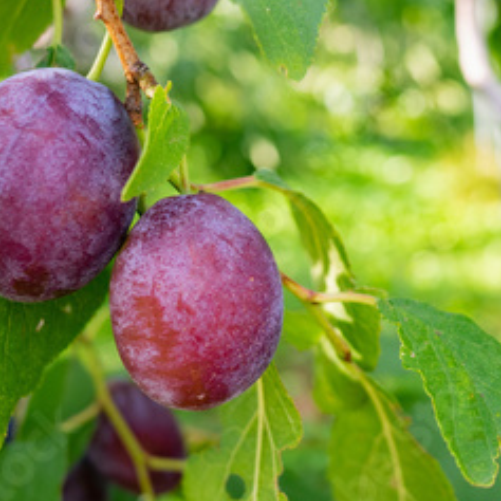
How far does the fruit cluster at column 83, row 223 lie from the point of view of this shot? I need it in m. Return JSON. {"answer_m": 0.213}
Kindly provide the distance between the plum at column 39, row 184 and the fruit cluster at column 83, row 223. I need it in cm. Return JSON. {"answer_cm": 1.1}
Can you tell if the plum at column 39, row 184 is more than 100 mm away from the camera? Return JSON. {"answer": true}
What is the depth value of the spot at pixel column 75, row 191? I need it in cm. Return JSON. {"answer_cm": 21.2}
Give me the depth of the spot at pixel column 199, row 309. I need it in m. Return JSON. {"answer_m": 0.216}
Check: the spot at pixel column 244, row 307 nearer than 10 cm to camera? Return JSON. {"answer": false}
